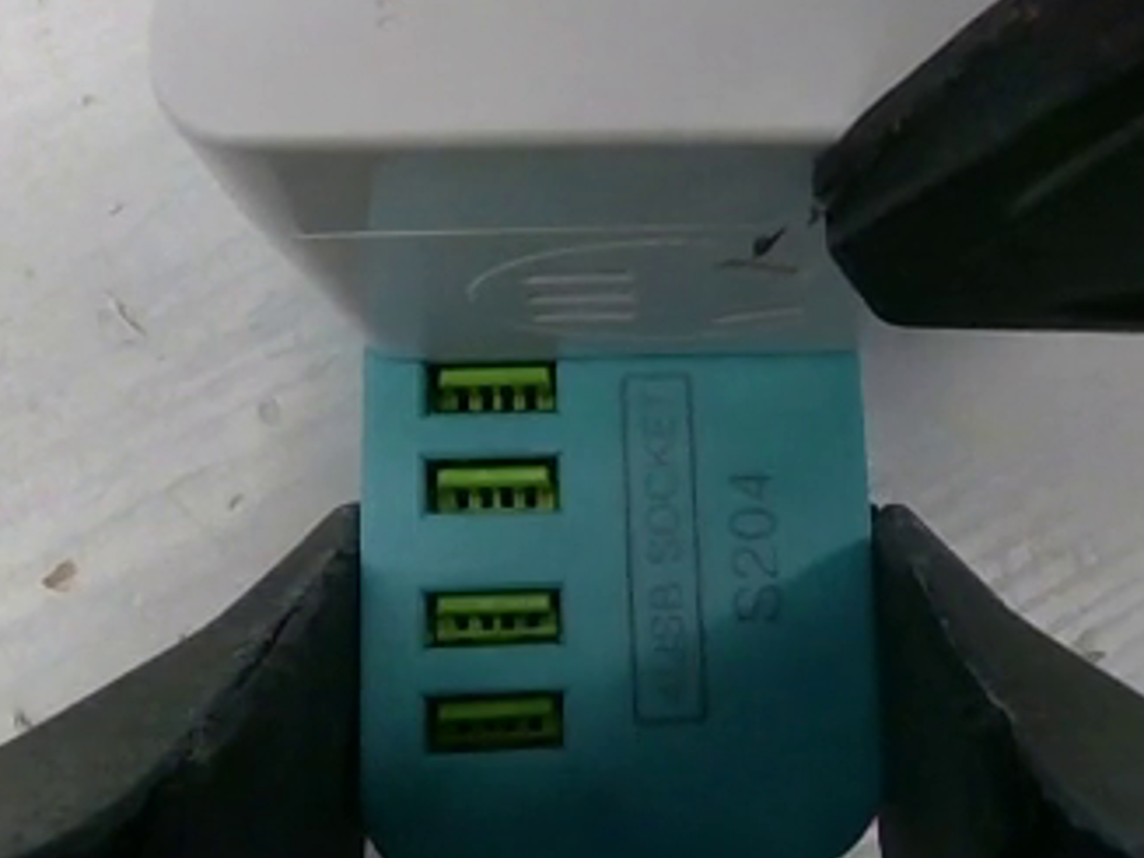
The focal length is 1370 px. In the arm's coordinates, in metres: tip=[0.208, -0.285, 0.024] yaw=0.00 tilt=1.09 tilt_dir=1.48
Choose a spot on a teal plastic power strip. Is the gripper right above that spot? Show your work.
Teal plastic power strip: at (613, 544)
Spot straight below the gripper: (643, 534)
Gap right in the image ~ -0.006 m
Gap up in the image ~ -0.003 m
Image right, in the arm's axes = (cos(yaw), sin(yaw)) = (cos(0.00), sin(0.00)) = (1.000, 0.000)
Image up, in the arm's axes = (-sin(yaw), cos(yaw)) = (0.000, 1.000)
Move = gap right * image right + gap up * image up = -0.006 * (1.000, 0.000) + (-0.003) * (0.000, 1.000) = (-0.006, -0.003) m
New position = tip + move = (0.208, -0.285) + (-0.006, -0.003) = (0.202, -0.288) m
Distance to move = sqrt((-0.006)**2 + (-0.003)**2) = 0.007 m
Lined up (within 0.02 m)? 0.007 < 0.02, so yes
